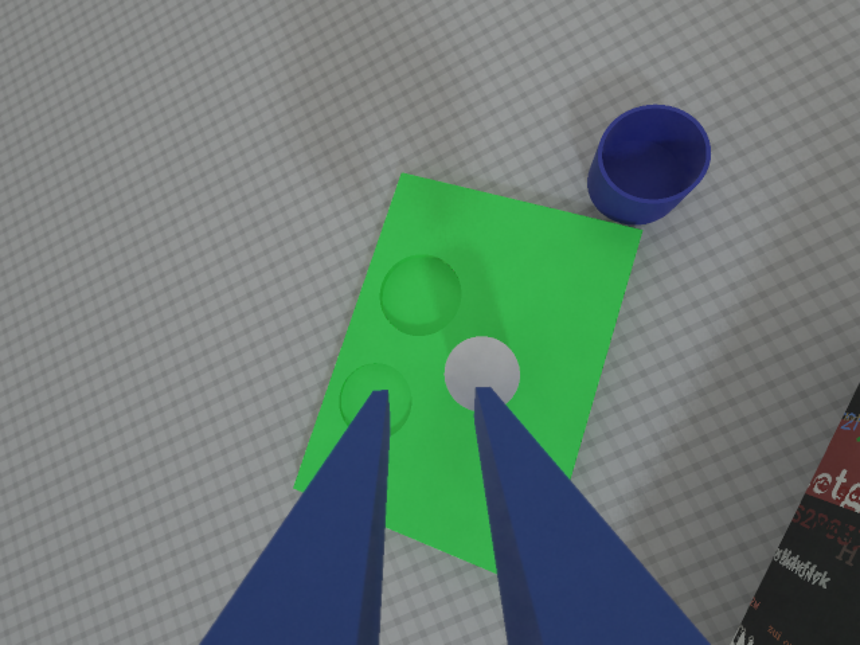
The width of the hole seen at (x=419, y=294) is 45 mm.
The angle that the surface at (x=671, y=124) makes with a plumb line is 1°.
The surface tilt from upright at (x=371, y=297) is 90°.
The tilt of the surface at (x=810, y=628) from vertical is 0°.
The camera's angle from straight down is 12°.
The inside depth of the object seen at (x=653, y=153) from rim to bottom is 27 mm.
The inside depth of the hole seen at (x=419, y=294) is 6 mm.
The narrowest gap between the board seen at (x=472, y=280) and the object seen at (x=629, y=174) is 4 mm.
